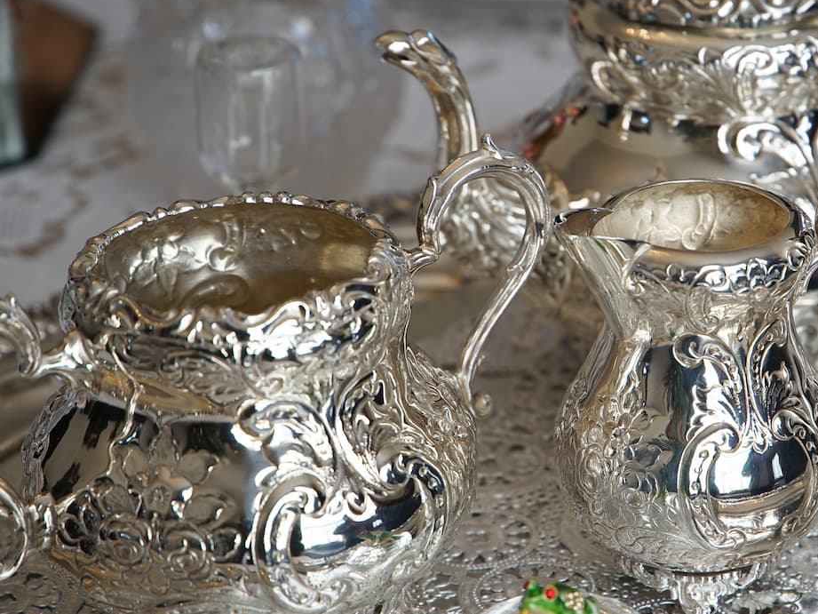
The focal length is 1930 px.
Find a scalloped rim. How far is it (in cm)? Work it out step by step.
Position in the image: (210, 313)
Endpoints: (66, 290), (391, 233)
Apparent span = √((391 - 66)² + (290 - 233)²) = 330 px
True span ≈ 9.6 cm
Depth = focal length × true span / apparent span = 1930 × 9.6 / 330 = 56.1 cm
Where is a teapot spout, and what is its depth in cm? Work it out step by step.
Position in the image: (438, 86)
Endpoints: (399, 30), (472, 151)
Apparent span = √((472 - 399)² + (151 - 30)²) = 141 px
True span ≈ 4.8 cm
Depth = focal length × true span / apparent span = 1930 × 4.8 / 141 = 65.7 cm
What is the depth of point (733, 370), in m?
0.59
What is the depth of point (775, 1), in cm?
66.3
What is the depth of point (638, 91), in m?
0.68
